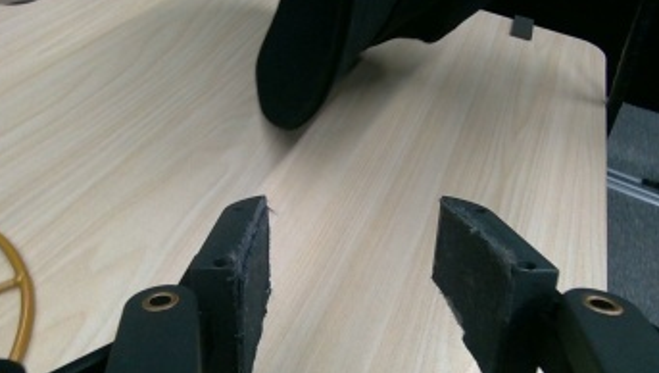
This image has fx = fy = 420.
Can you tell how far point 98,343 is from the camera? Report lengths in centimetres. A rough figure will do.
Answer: Looks like 18 cm.
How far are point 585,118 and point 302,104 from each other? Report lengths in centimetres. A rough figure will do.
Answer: About 24 cm apart.
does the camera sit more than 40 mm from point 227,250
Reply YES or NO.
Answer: YES
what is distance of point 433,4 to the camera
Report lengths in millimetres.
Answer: I'd estimate 291 mm.
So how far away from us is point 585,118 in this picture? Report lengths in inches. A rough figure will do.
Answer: Estimated at 14 in.
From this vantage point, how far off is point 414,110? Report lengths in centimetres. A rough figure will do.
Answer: About 33 cm.
